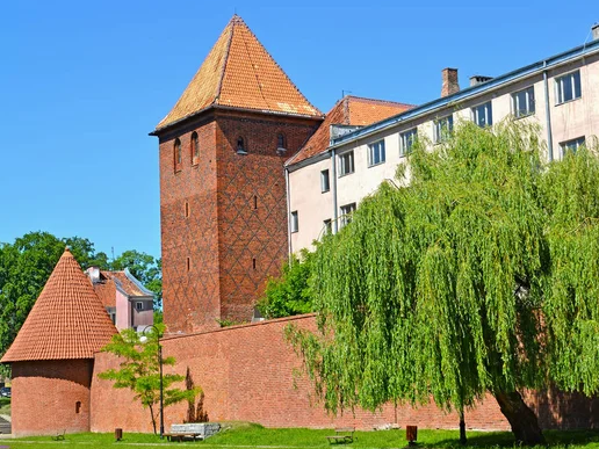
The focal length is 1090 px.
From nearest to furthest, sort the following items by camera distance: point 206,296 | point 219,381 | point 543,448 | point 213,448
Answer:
point 543,448, point 213,448, point 219,381, point 206,296

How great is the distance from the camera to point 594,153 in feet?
76.0

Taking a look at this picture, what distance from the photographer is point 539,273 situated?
21.5 metres

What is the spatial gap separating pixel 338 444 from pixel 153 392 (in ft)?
46.2

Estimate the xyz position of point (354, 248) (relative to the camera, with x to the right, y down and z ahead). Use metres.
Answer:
(1.14, 0.50, 22.57)

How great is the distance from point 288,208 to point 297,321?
1657 cm

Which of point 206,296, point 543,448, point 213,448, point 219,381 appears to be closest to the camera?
point 543,448

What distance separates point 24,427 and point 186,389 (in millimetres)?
9401

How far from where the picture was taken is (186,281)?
49379mm

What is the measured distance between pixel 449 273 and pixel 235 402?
1742cm

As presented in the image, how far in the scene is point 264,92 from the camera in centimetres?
5032

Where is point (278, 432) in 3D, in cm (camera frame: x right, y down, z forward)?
(-64, 619, 3251)

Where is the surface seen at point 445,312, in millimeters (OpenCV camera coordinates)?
(2781, 1684, 20833)

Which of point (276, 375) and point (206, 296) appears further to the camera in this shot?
point (206, 296)

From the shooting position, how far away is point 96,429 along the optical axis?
4602 centimetres

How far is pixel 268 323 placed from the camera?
116 feet

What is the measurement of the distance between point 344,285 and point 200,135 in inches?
1093

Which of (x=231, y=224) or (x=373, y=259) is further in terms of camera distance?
(x=231, y=224)

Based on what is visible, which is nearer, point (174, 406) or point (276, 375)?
point (276, 375)

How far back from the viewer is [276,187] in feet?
161

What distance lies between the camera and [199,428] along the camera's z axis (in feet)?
113

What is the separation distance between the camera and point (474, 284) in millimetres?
21086

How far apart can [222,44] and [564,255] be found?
111 ft
